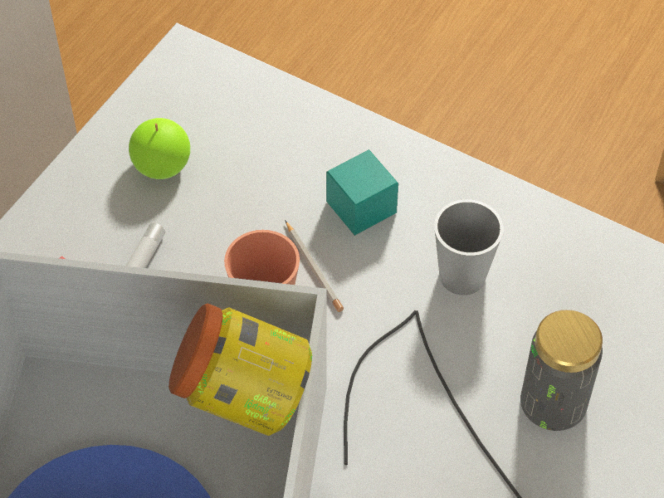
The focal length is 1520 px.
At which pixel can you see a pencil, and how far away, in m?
(314, 268), 1.528 m

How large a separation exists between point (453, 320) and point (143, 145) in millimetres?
364

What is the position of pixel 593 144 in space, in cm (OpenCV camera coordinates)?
(41.7, -16.6, 243.0)

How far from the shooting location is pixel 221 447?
141.7cm

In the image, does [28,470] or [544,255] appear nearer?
[28,470]

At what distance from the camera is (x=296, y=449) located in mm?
1229

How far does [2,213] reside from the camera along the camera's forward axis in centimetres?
198.9

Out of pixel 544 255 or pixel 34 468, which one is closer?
pixel 34 468

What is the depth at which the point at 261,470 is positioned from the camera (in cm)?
140.4

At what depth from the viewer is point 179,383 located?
1230mm

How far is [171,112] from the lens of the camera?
5.429 feet

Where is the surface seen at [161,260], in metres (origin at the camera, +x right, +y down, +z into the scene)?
(-0.173, 0.011, 1.542)

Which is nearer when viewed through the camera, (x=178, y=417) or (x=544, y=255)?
(x=178, y=417)

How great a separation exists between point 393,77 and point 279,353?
4.369 ft

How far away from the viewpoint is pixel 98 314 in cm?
139.2

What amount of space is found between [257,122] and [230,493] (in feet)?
1.451

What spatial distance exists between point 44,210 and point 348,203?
0.318 metres

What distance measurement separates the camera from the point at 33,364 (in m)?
1.468

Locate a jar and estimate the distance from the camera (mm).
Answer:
[241,368], 1225 mm
